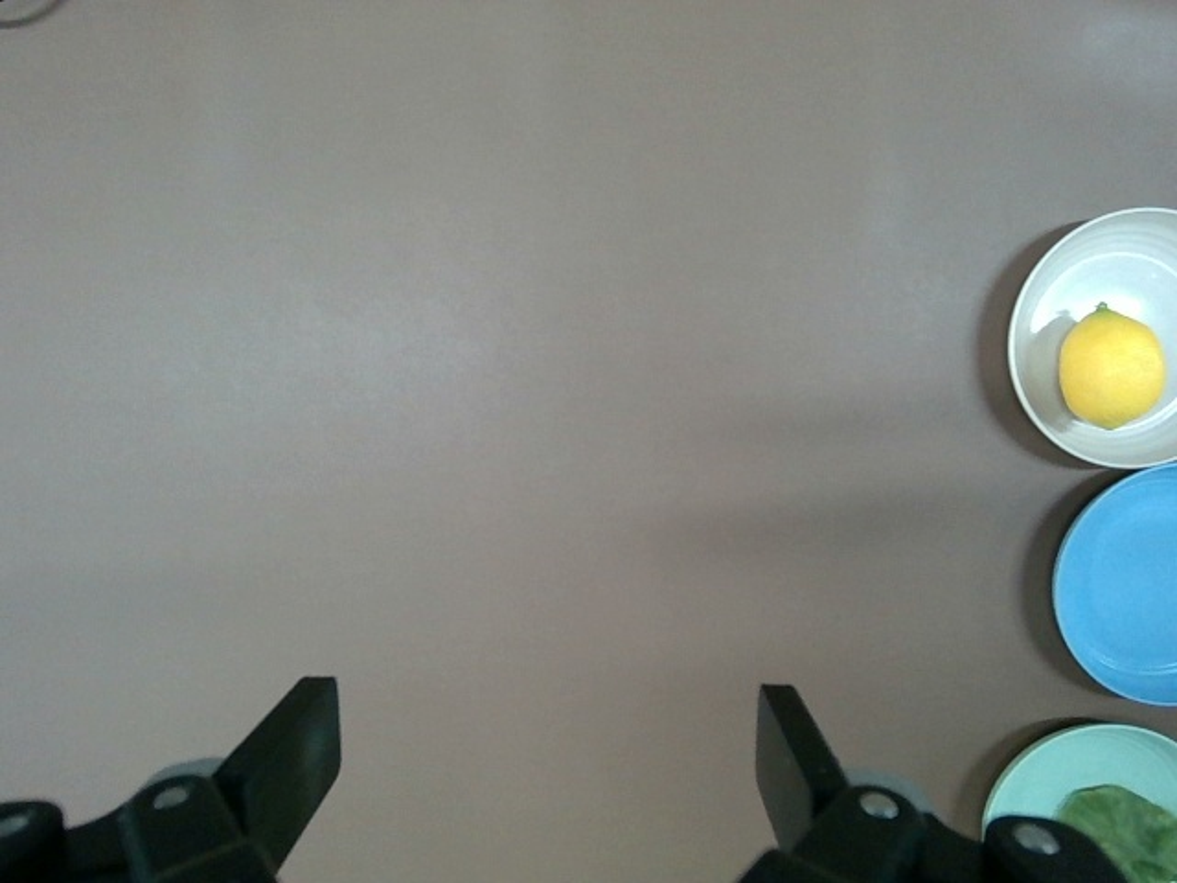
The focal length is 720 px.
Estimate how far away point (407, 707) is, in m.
0.593
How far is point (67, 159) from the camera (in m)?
0.551
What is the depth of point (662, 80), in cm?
54.8
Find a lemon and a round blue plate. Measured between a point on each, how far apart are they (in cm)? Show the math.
Lemon: pixel (1109, 359), depth ~ 51.0 cm
Round blue plate: pixel (1117, 556), depth ~ 57.5 cm
Offset across the image ~ 16.1 cm
Depth offset = 57.5 - 51.0 = 6.5 cm
Straight-line distance = sqrt(offset across the image**2 + depth offset**2) = sqrt(16.1**2 + 6.5**2) = 17.4 cm
